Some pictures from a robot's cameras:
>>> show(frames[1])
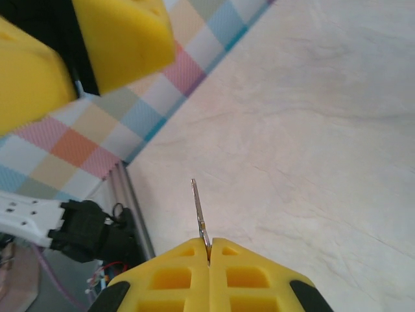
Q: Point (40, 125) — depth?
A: 61.6cm.
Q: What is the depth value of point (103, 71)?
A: 12.8cm.
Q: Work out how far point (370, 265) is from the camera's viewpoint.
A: 24.4cm.
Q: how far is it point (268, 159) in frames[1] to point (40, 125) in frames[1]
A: 55.1cm.
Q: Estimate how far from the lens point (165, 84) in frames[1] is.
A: 70.0cm.
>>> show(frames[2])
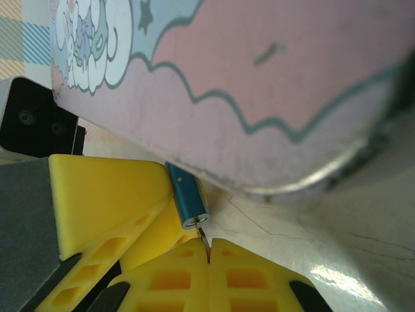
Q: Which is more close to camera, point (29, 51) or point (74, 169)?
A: Point (74, 169).
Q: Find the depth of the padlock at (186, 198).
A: 9.6cm.
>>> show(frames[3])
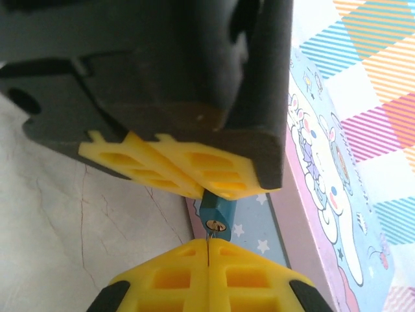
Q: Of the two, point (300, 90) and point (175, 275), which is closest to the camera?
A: Point (175, 275).
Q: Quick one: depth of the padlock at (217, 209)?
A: 9.2cm.
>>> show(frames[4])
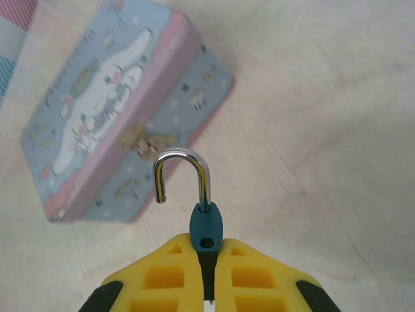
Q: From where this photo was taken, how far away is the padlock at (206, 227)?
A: 8.6cm.
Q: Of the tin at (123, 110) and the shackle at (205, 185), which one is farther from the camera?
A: The tin.
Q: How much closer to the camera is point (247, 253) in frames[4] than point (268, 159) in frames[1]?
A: 31.5cm.
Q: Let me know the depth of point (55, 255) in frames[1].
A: 68.3cm.
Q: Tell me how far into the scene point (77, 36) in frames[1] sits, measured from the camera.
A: 12.5cm.
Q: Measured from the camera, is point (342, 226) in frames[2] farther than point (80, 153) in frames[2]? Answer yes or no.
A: No.
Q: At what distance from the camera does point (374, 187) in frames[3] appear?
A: 49.1cm.
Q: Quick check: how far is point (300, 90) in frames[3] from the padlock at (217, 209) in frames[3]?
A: 11.0cm.
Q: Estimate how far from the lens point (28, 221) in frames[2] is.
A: 8.0cm.
